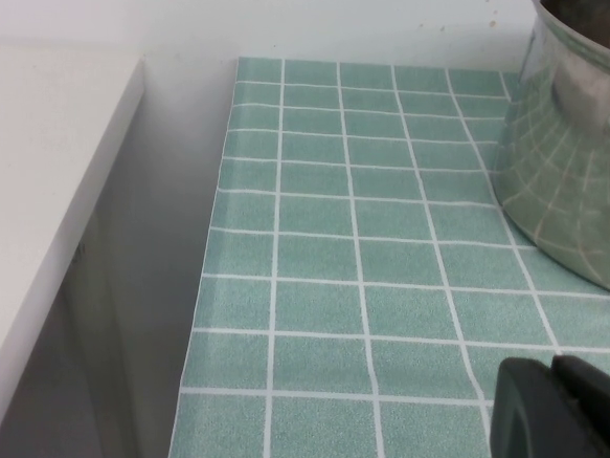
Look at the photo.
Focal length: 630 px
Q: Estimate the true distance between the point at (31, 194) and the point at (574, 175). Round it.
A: 13 in
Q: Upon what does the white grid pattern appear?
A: On the green surface
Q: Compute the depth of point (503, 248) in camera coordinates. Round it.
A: 15 in
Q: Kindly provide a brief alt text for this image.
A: Green surface with white grid lines
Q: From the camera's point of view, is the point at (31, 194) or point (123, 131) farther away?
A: point (123, 131)
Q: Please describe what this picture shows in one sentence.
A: The picture shows a green surface marked with a grid of white lines, bordered by pale surfaces, with a shiny, curved metallic object at the upper right and a dark object at the lower right corner.
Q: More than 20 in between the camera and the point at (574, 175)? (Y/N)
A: N
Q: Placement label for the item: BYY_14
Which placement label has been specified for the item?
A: BYY_14
